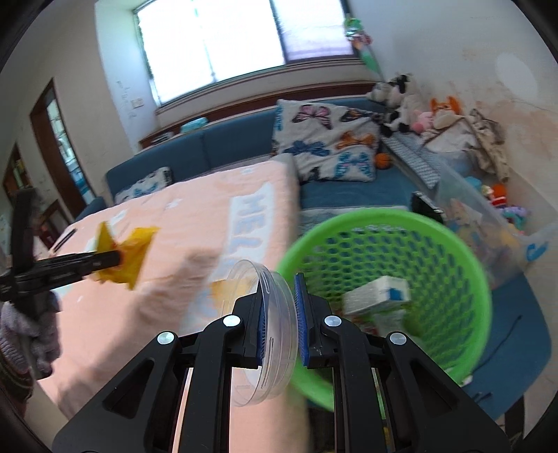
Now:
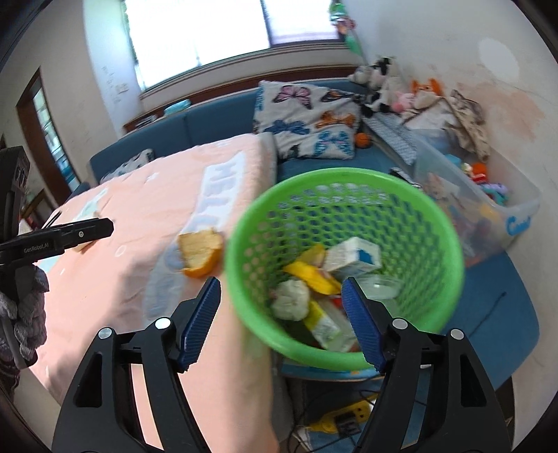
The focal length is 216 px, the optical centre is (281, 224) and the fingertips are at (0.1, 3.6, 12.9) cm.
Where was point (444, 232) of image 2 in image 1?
[475, 277]
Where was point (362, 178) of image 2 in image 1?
[398, 220]
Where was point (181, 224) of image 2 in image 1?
[210, 265]
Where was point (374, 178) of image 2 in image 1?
[409, 220]
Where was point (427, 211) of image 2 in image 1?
[460, 255]
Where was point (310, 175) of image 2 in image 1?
[346, 216]
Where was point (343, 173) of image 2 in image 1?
[379, 215]
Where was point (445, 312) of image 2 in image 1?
[473, 358]
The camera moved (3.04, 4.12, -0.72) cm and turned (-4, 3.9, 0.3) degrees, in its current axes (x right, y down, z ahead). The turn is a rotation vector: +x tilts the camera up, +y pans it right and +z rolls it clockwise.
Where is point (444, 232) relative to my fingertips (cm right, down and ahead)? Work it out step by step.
In image 1: (475, 277)
Lens distortion: too large to triangulate
Depth ≈ 19.9 cm
Right of the camera ≈ 19.1 cm
Down from the camera ≈ 0.9 cm
Offset = (right, down, depth) - fingertips = (19.1, 0.9, 19.9) - (0.1, 3.6, 12.9) = (19.0, -2.7, 7.0) cm
If I closed now, would that point be between the fingertips? no
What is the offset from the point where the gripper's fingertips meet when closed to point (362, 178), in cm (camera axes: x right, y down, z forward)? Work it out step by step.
In image 1: (398, 220)
Lens distortion: too large to triangulate
Depth ≈ 30.0 cm
Right of the camera ≈ 12.1 cm
Down from the camera ≈ -6.9 cm
Offset = (right, down, depth) - fingertips = (12.1, -6.9, 30.0) - (0.1, 3.6, 12.9) = (12.0, -10.5, 17.1) cm
If I closed now, would that point be between the fingertips? no
